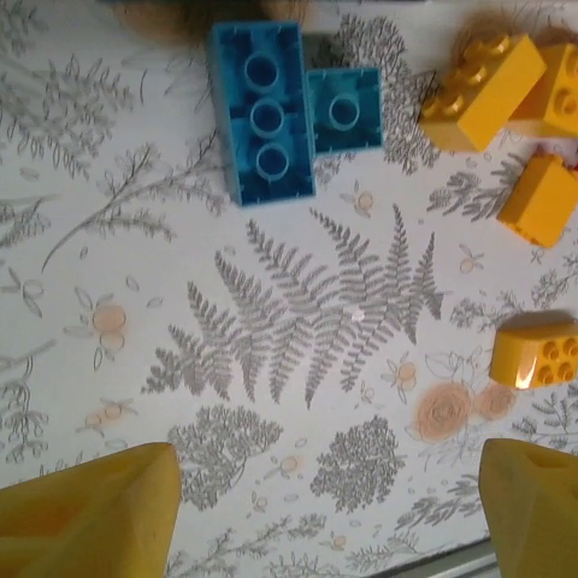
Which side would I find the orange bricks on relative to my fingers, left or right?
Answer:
right
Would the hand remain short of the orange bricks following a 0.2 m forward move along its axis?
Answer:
no
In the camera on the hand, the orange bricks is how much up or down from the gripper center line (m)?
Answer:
0.067 m up
